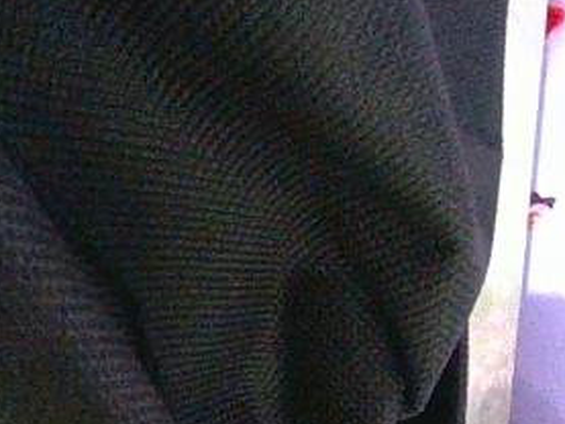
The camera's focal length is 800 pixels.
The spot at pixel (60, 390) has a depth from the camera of 6.5 centimeters.
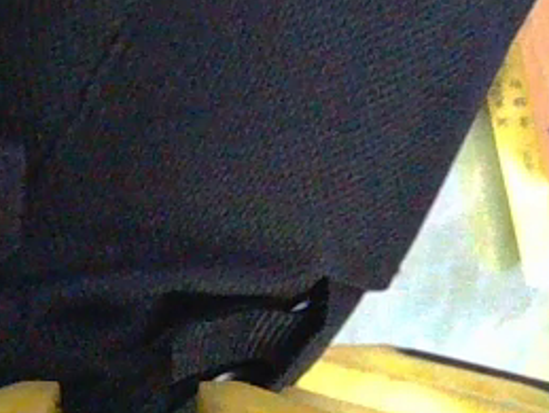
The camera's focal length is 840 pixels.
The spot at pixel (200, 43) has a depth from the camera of 9.2 centimeters.
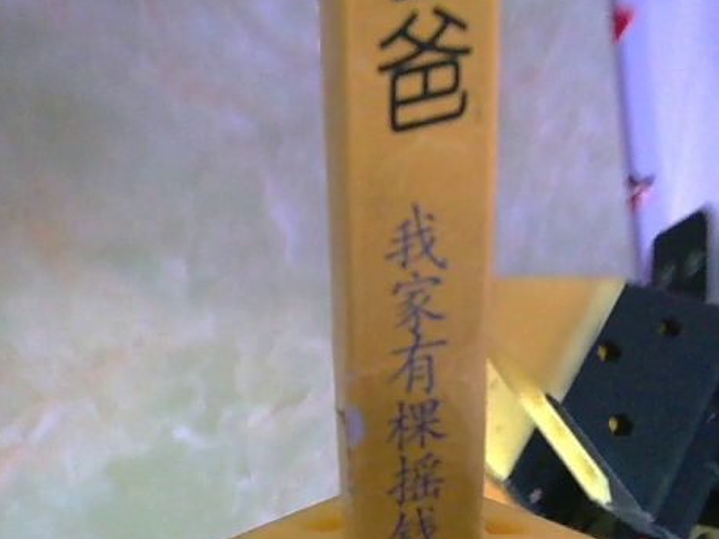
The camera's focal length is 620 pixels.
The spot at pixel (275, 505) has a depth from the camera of 26.2 centimeters.
